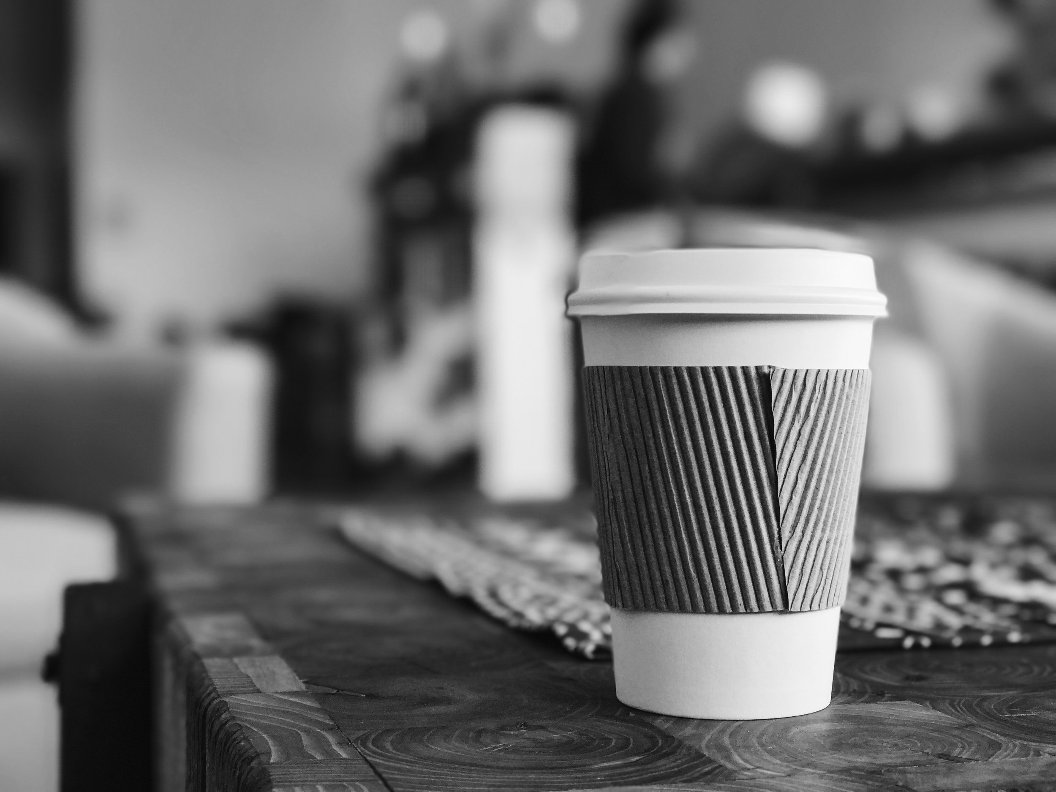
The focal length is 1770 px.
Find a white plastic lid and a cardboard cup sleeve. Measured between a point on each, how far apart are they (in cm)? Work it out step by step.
White plastic lid: pixel (727, 283), depth ≈ 50.3 cm
Cardboard cup sleeve: pixel (725, 484), depth ≈ 50.9 cm
Offset in the image plane ≈ 5.7 cm
Depth offset = 50.9 - 50.3 = 0.6 cm
Total distance = √(offset in the image plane² + depth offset²) = √(5.7² + 0.6²) = 5.7 cm
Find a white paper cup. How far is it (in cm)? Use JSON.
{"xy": [727, 334], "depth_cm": 50.9}
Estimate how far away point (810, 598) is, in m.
0.52
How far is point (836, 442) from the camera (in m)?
0.52
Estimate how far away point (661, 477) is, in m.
0.51
